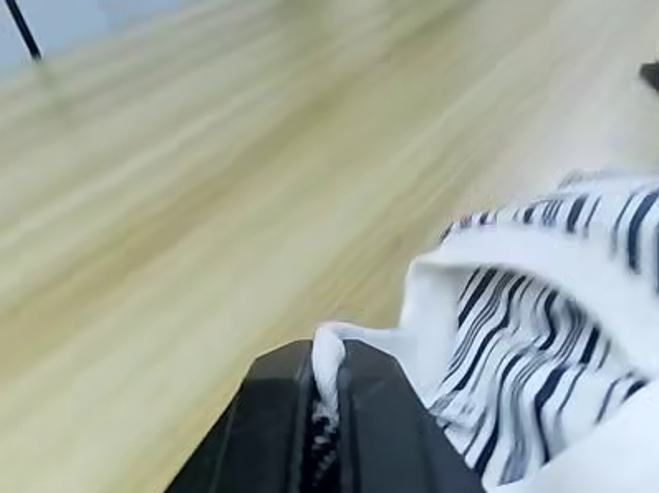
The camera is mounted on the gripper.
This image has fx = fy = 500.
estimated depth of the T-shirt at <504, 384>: 6 in
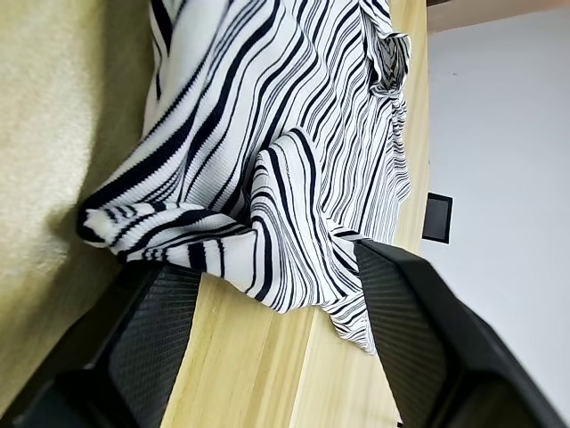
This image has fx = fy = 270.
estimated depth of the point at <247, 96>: 4 in
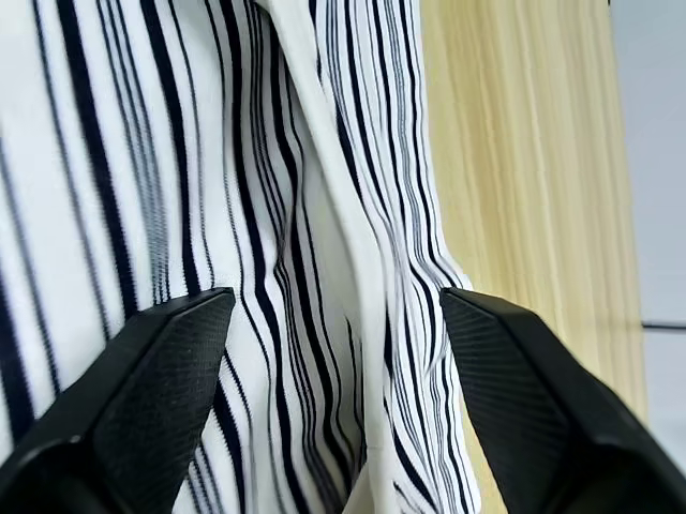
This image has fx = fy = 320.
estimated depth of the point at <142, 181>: 3 in
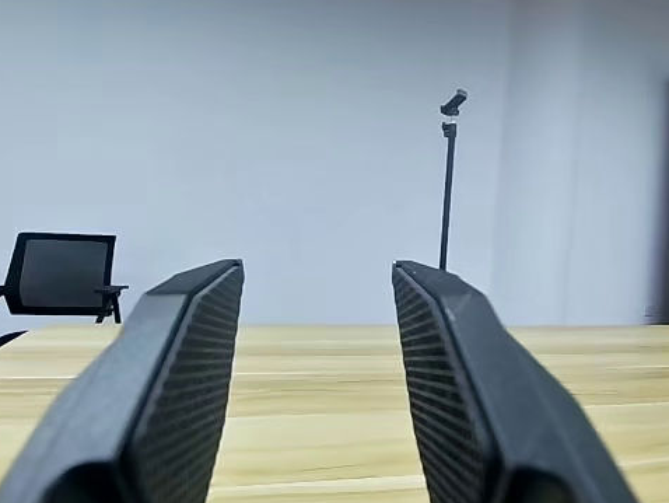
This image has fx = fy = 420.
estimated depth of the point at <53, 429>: 2 in
